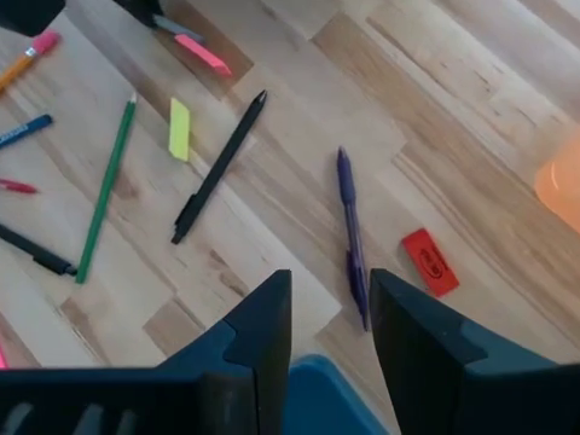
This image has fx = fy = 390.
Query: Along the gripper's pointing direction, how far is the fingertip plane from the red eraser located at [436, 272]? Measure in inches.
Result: about 6.4 inches
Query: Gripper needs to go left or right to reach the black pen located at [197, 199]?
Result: left
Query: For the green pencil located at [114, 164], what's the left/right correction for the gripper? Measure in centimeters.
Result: 16.8 centimeters to the left
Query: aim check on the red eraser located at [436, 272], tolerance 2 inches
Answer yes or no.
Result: no
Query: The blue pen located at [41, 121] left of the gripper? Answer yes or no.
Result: yes
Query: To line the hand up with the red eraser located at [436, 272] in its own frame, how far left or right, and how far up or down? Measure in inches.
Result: 3.6 inches to the right and 3.3 inches down
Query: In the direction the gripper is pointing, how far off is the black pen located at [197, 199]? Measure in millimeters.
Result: about 209 millimeters
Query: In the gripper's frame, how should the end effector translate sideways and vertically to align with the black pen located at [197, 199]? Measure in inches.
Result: 3.7 inches to the left and 1.7 inches down
